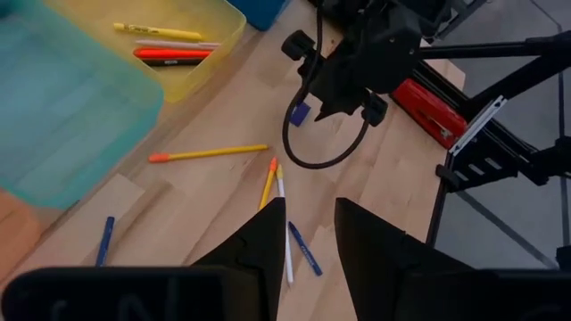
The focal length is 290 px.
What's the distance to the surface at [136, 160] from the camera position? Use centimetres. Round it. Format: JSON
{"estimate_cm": 38}

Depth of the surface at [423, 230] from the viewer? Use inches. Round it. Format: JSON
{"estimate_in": 21}

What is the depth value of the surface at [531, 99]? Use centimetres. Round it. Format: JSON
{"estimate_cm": 279}

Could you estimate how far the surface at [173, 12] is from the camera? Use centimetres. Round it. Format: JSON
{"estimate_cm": 49}

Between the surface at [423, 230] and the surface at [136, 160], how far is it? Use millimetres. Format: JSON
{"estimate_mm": 491}

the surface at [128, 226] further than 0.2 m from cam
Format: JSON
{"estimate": true}

